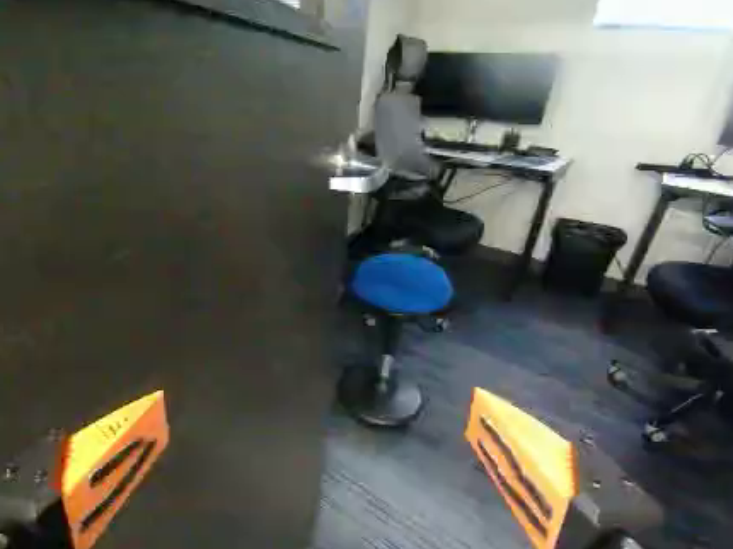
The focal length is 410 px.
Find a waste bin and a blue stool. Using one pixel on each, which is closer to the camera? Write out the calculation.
Waste bin: pixel (583, 248), depth ~ 235.9 cm
Blue stool: pixel (401, 287), depth ~ 125.0 cm
Comparison: 125.0 < 235.9
Closer to the camera: blue stool
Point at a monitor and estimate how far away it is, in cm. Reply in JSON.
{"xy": [503, 87], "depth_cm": 237.1}
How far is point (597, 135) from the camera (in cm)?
233.0
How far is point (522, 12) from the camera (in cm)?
233.4
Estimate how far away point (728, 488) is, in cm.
129.6
